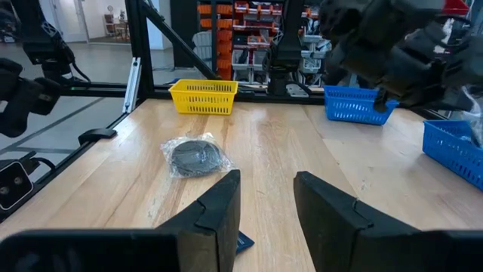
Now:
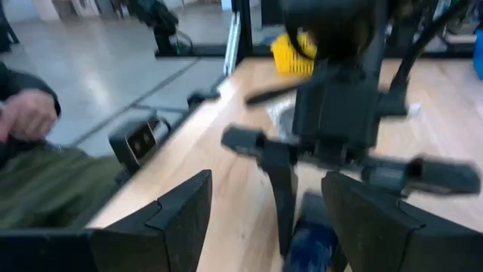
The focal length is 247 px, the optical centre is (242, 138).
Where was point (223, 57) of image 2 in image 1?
[123, 97]
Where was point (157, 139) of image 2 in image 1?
[34, 182]
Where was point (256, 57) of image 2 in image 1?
[157, 98]
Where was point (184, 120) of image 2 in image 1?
[71, 159]
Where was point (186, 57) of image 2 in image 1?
[81, 95]
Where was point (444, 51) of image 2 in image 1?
[307, 97]
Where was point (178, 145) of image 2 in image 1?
[60, 187]
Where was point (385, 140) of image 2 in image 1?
[260, 168]
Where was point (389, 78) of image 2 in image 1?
[268, 117]
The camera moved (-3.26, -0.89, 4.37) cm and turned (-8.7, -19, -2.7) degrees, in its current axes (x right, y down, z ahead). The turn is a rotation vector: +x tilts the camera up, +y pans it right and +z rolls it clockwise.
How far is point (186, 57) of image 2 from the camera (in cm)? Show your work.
Match in image 1: (81, 95)
Lens distortion: small
Corrected for the turn = (81, 95) rotated by (8.7, 19, 2.7) degrees = (179, 59)
Shift in x = 179 − 186 = -7 px, too small to triangulate
Estimated depth ≈ 69.7 cm
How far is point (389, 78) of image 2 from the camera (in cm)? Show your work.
Match in image 1: (268, 117)
Lens distortion: small
Corrected for the turn = (268, 117) rotated by (8.7, 19, 2.7) degrees = (361, 78)
Shift in x = 361 − 389 = -28 px
Pixels from centre = 361 − 242 = 119 px
Depth = (focal length × move right − pixels from centre × move ahead) ÷ shift = (247 × (-3.26) − 119 × 4.37) ÷ (-28) = (-805.22 − 520.03) ÷ (-28) = -1325.25 ÷ (-28) = 47.3 cm
